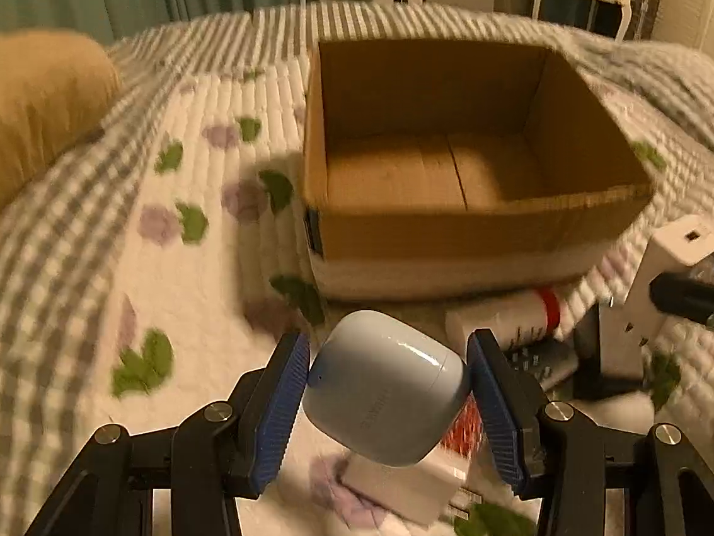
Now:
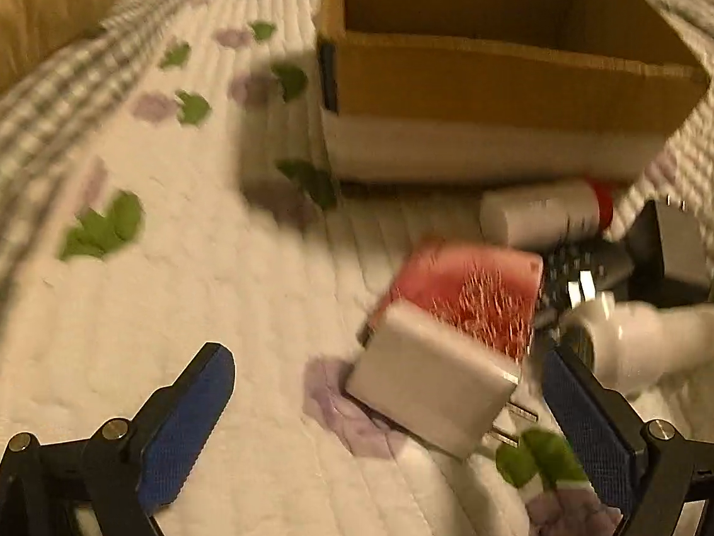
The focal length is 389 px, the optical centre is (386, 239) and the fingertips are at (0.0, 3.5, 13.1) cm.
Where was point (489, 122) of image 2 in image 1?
[449, 259]
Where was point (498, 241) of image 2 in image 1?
[458, 350]
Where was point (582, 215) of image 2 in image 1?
[531, 325]
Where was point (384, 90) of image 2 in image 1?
[361, 245]
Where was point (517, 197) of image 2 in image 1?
[474, 312]
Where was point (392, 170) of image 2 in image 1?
[370, 293]
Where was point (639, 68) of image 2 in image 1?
[582, 200]
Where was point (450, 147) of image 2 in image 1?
[418, 277]
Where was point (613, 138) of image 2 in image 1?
[562, 251]
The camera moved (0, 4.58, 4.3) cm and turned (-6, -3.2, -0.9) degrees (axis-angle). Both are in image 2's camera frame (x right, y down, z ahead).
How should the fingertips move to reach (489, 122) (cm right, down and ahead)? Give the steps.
In image 1: (449, 259)
Lens distortion: too large to triangulate
Estimated depth ~ 17.5 cm
Right of the camera ~ 4.9 cm
Down from the camera ~ -5.6 cm
From the fingertips = (right, down, depth) - fingertips = (4.9, -5.6, 17.5) - (0.0, 3.5, 13.1) = (4.9, -9.1, 4.4) cm
Would the fingertips close on that exact spot? no
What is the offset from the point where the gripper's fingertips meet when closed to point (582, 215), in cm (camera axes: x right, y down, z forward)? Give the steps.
In image 1: (531, 325)
Lens distortion: too large to triangulate
Estimated depth ~ 20.0 cm
Right of the camera ~ 11.1 cm
Down from the camera ~ -1.4 cm
From the fingertips = (right, down, depth) - fingertips = (11.1, -1.4, 20.0) - (0.0, 3.5, 13.1) = (11.1, -4.9, 6.9) cm
Would the fingertips close on that exact spot? no
